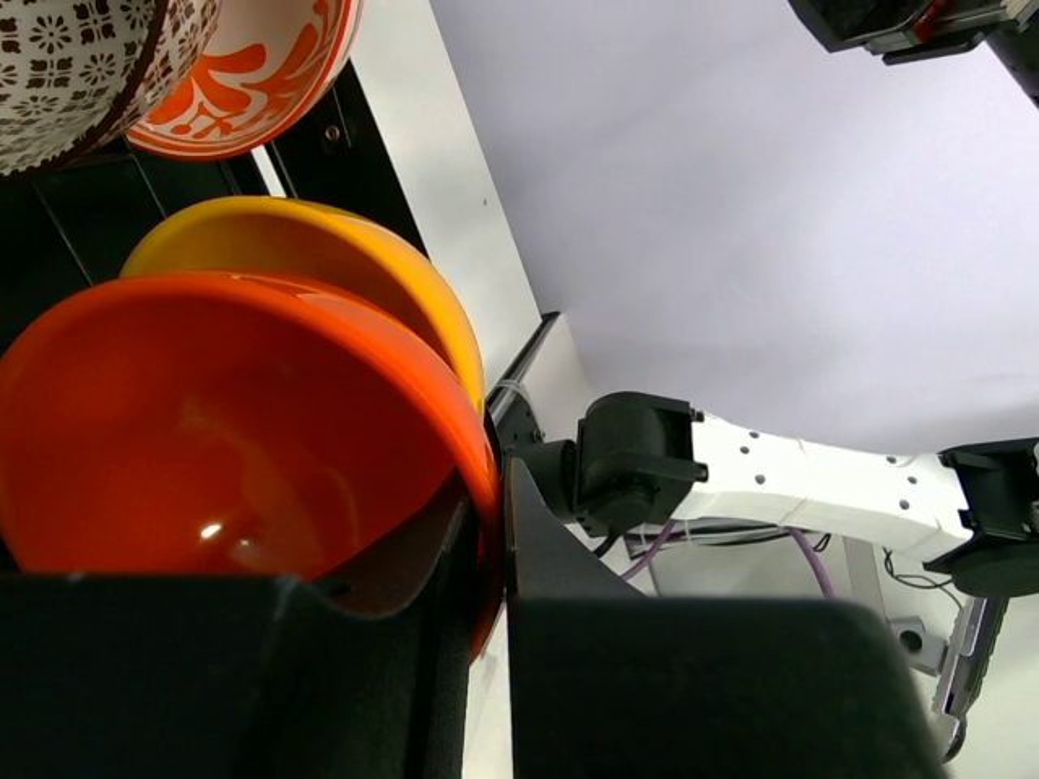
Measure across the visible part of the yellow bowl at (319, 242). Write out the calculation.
Real span ≈ 8.2 cm
Opposite edges: (170, 219), (473, 334)
Span in pixels = √((473 − 170)² + (334 − 219)²) = 324 px
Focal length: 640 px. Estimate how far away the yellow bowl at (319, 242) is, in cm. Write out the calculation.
Depth = focal length × real span ÷ span in pixels = 640 × 8.2 ÷ 324 = 16.2 cm
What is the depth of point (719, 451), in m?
0.420
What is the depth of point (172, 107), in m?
0.204
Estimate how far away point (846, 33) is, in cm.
25.1
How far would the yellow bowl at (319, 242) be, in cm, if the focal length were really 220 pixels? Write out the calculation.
Depth = focal length × real span ÷ span in pixels = 220 × 8.2 ÷ 324 = 5.6 cm
